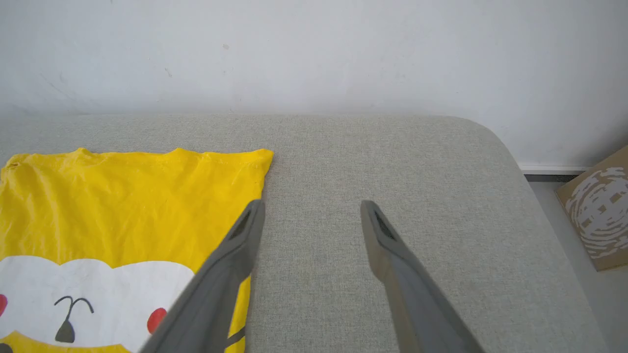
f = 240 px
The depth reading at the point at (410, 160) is 12.8 inches.
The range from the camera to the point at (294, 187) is 11.5 inches.
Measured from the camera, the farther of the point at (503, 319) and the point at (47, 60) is the point at (47, 60).
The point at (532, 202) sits 11.8 inches from the camera.
